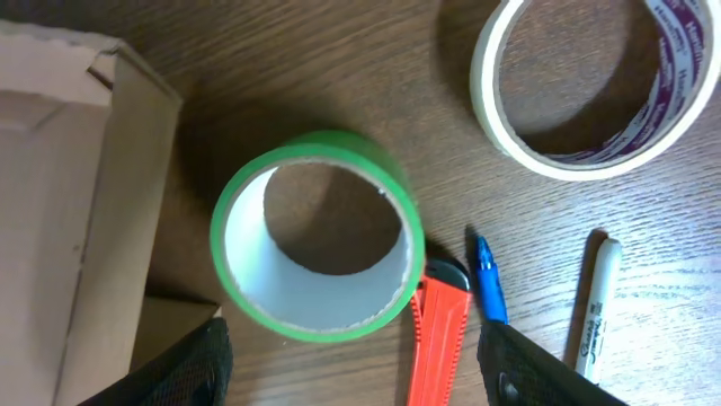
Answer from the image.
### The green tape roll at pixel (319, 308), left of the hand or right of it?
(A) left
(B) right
A

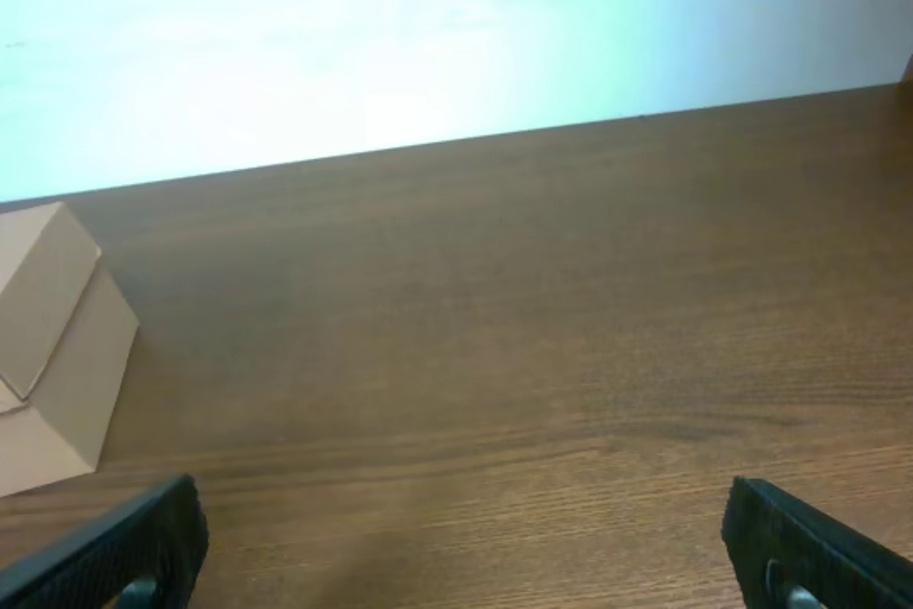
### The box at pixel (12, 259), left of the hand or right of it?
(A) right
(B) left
B

